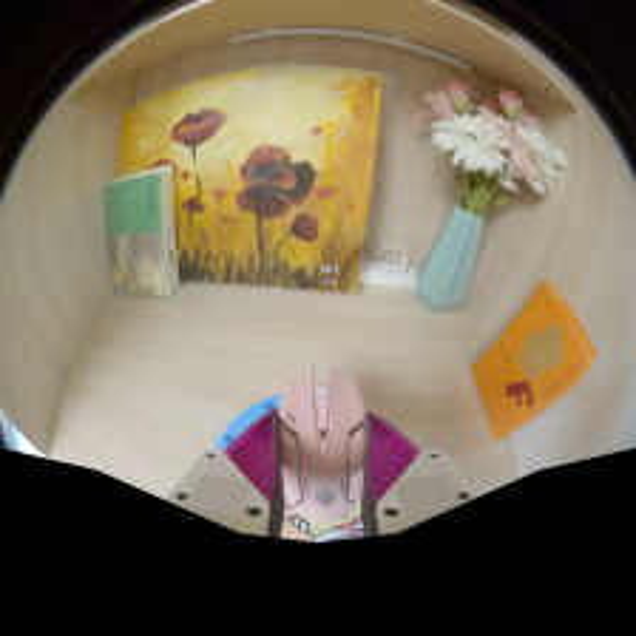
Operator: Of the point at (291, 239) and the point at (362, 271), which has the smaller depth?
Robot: point at (291, 239)
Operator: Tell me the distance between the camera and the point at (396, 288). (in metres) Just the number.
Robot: 0.47
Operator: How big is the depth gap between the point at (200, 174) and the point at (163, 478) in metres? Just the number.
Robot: 0.13
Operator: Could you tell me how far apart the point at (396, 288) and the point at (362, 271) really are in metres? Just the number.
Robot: 0.08
